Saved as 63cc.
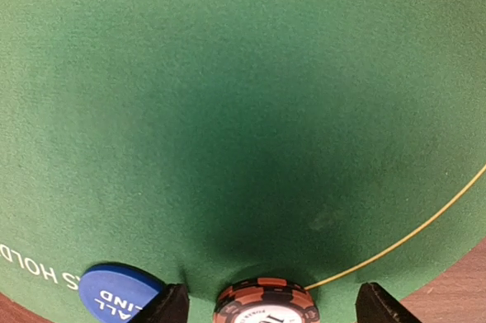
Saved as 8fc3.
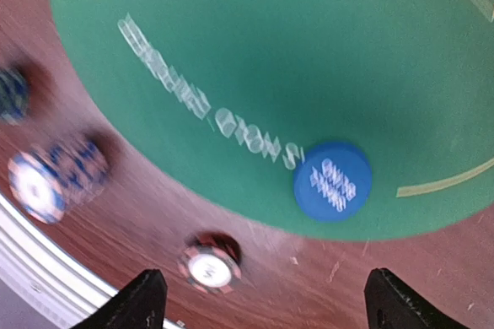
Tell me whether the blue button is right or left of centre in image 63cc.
Left.

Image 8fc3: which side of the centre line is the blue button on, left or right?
Right.

